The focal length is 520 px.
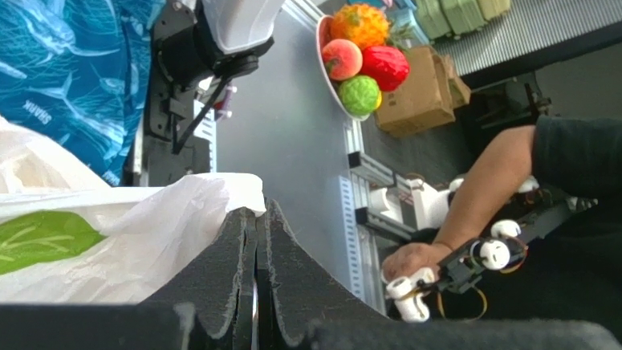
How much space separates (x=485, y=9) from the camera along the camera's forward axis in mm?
4043

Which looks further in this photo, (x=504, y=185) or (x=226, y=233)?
(x=504, y=185)

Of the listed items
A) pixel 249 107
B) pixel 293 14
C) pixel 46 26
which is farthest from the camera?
pixel 293 14

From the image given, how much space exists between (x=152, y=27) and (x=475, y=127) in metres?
4.529

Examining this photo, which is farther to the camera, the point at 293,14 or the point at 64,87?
the point at 293,14

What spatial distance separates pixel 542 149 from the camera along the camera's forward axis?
0.859 m

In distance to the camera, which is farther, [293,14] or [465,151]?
[465,151]

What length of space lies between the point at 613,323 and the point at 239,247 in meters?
0.854

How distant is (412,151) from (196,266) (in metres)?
3.812

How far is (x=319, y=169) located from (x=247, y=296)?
792mm

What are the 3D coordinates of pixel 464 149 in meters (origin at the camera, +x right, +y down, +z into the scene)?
(1.410, -0.242, 5.013)

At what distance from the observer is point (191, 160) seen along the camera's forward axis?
600 mm

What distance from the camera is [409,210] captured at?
114.8cm

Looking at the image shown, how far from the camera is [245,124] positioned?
720 mm

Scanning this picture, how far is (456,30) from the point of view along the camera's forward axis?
4252 millimetres

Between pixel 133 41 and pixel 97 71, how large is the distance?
0.066 metres

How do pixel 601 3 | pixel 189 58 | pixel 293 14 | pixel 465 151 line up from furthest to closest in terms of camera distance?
pixel 465 151
pixel 601 3
pixel 293 14
pixel 189 58

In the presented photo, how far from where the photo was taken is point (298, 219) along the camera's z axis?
77.8 cm

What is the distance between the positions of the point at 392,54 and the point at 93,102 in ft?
2.076

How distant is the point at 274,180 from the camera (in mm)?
751

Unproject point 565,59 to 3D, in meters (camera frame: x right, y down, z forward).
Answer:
(1.849, -0.855, 3.957)

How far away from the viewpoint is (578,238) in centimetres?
86.3

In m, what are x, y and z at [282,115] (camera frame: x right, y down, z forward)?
(-0.047, -0.094, 0.815)
